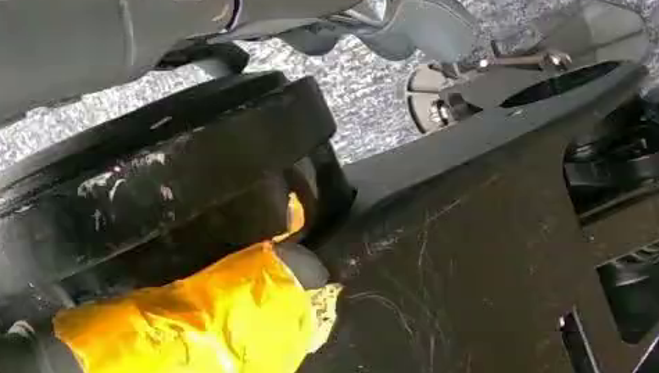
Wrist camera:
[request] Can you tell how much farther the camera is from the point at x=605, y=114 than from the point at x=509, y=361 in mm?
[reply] 28 mm.
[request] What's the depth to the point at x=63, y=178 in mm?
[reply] 112 mm.
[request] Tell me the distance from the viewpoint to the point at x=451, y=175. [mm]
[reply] 148 mm.
